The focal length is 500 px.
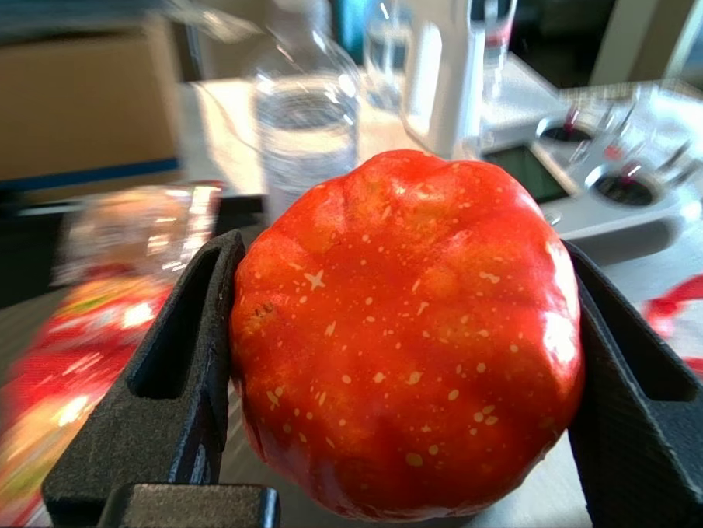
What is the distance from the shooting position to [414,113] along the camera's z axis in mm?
600

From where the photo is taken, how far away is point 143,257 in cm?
35.0

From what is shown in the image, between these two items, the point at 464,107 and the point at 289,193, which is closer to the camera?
the point at 289,193

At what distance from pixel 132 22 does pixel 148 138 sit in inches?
3.93

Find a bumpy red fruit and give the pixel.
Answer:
[406, 349]

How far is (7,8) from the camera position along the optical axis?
1.282 feet

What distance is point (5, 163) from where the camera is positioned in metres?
0.455

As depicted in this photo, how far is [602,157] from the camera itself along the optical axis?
17.93 inches

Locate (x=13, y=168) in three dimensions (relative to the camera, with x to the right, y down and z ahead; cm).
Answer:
(-31.0, -8.8, 45.9)

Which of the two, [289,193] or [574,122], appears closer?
[289,193]

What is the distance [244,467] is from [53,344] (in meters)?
0.140

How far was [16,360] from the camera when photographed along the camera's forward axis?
345mm

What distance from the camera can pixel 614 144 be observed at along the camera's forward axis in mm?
470

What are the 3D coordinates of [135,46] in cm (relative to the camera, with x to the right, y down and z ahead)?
(-18.4, -18.6, 42.7)

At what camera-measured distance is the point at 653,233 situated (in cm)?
40.7

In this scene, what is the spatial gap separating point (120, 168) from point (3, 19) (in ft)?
0.474

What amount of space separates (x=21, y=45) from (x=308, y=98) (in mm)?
263
